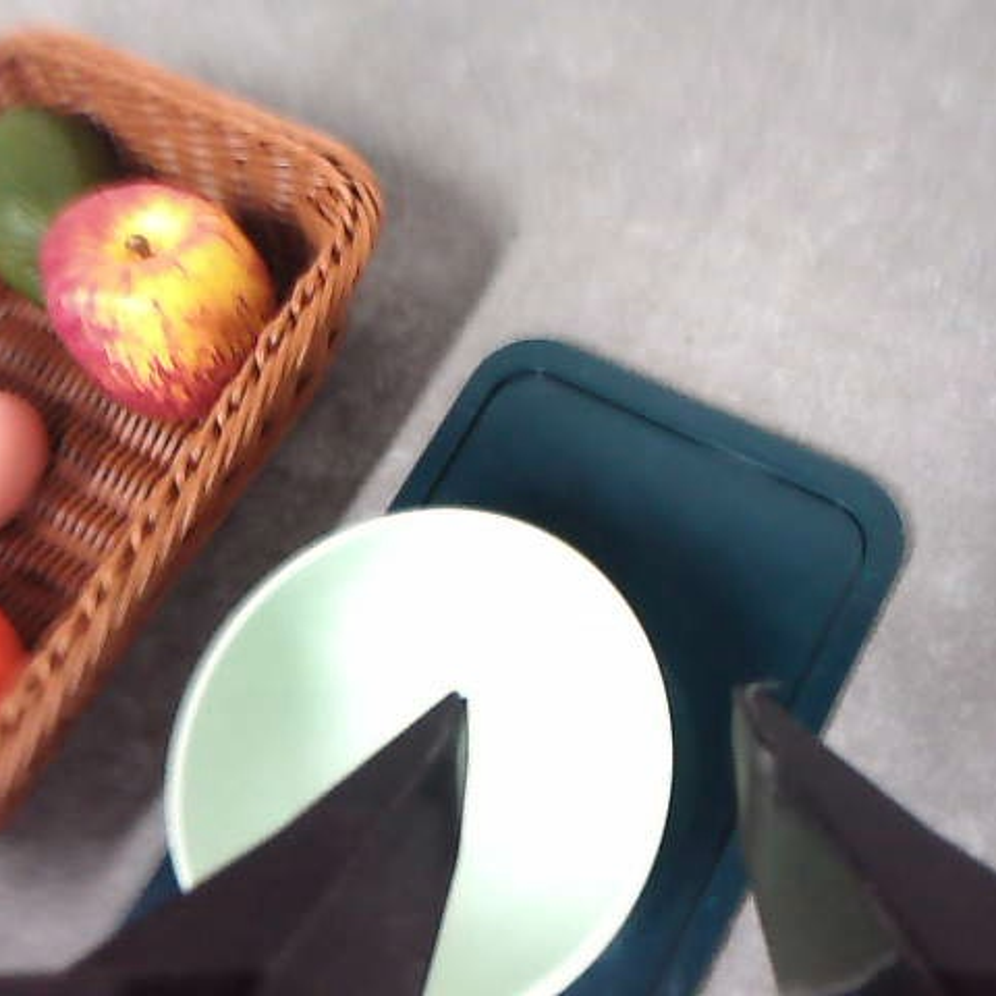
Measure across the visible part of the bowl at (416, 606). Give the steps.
Real size ≈ 13.1 cm
Opposite edges: (212, 643), (659, 838)
Size in the image = sqrt((659 - 212)^2 + (838 - 643)^2) = 488 px
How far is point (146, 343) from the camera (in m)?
0.291
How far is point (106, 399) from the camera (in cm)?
35.7
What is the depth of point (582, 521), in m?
0.320
